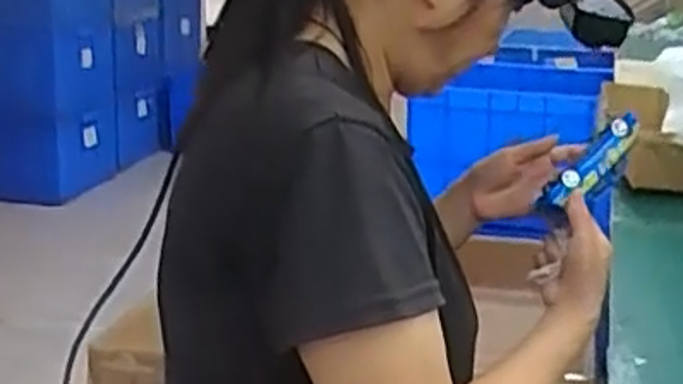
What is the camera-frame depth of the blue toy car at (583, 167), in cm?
92.6
